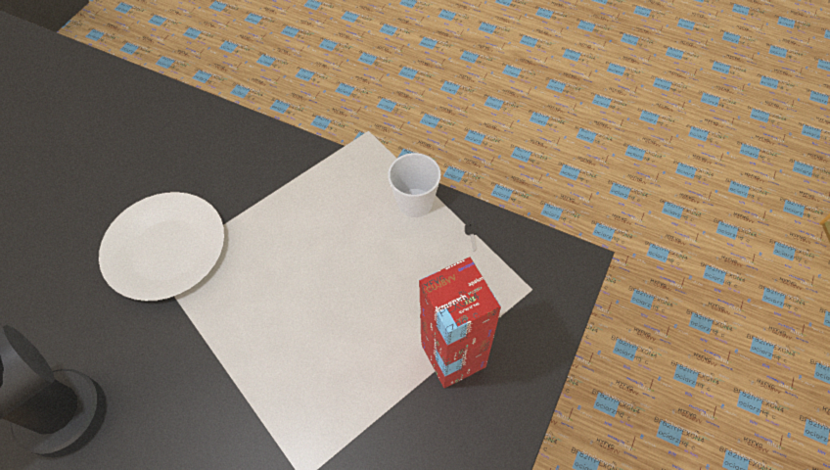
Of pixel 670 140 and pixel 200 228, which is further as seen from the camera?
pixel 670 140

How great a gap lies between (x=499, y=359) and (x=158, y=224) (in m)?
0.585

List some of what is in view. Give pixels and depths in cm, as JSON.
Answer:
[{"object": "cup", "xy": [414, 181], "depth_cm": 101.5}]

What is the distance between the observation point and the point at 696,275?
5.450ft

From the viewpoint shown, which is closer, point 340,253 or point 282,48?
point 340,253

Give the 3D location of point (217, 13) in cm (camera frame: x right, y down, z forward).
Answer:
(-70.7, -79.5, 221.3)

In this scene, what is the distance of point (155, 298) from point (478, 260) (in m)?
0.490

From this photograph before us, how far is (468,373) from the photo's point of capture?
860 mm

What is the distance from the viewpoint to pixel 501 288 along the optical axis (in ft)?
3.081

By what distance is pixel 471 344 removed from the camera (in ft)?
2.468

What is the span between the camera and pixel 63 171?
41.94 inches

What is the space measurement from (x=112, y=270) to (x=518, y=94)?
1.411 m

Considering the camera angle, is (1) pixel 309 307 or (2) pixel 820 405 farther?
(2) pixel 820 405

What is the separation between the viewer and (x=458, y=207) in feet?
3.326

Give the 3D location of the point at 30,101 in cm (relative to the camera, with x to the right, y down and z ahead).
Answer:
(-71.4, -24.8, 114.8)

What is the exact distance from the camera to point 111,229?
3.212 ft

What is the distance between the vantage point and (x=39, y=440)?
0.806 m

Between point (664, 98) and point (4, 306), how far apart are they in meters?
1.841
